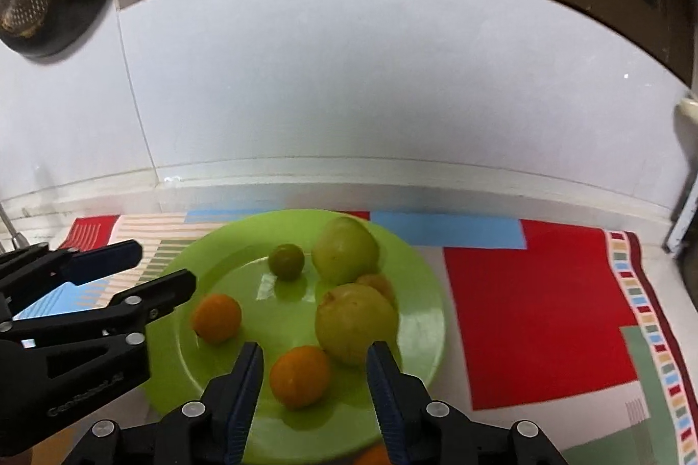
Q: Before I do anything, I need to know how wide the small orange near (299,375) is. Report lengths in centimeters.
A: 3 cm
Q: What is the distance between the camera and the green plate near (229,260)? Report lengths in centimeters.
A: 26 cm
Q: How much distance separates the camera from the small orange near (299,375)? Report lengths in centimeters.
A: 16 cm
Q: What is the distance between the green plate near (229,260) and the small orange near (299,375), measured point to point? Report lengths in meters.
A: 0.13 m
